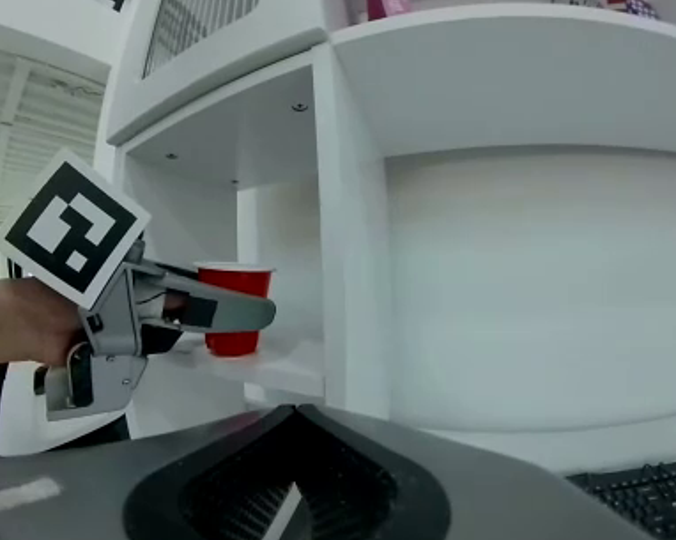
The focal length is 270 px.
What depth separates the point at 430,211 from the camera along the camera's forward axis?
0.404 metres

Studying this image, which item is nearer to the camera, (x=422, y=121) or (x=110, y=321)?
(x=110, y=321)

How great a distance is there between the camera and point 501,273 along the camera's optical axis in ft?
1.217

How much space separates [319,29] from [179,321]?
0.229 metres

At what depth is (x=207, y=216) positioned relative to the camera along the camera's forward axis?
1.267 ft

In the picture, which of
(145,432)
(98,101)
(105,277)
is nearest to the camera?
(105,277)

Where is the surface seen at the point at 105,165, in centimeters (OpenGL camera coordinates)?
(-102.0, 48.3, -89.0)

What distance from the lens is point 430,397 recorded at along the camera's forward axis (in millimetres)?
407

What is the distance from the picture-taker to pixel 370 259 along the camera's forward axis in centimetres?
24.1

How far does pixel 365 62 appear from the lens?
0.193m

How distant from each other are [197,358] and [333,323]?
133mm

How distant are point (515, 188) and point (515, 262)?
0.109m

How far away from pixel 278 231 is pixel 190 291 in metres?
0.371

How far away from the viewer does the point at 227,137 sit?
266 millimetres

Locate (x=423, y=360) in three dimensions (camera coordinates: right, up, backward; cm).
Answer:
(13.9, -14.3, -41.1)

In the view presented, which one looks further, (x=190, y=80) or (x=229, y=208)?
(x=229, y=208)

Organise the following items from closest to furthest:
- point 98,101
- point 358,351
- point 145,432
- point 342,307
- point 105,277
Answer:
point 105,277 < point 342,307 < point 358,351 < point 145,432 < point 98,101

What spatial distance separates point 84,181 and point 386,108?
278mm

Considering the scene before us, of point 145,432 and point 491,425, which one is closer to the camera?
point 145,432

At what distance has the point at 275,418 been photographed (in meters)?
0.093

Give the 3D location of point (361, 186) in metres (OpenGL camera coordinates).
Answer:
(0.021, 0.070, -0.222)

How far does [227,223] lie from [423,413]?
18.16 inches

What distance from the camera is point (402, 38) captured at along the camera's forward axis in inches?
6.48
